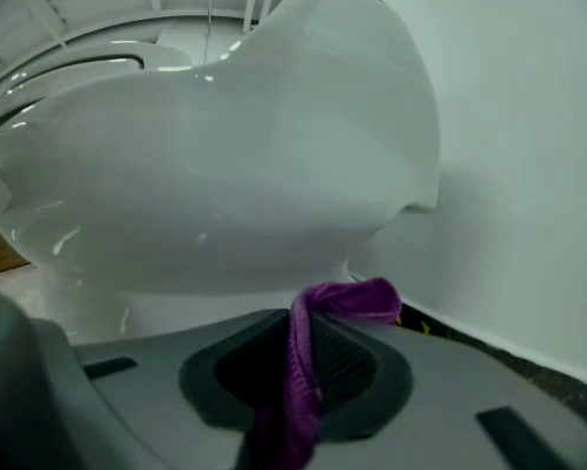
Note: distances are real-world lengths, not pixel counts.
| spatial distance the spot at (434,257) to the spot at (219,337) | 15.6 inches |
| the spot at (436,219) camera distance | 11.6 inches |
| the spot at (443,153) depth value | 10.5 inches |
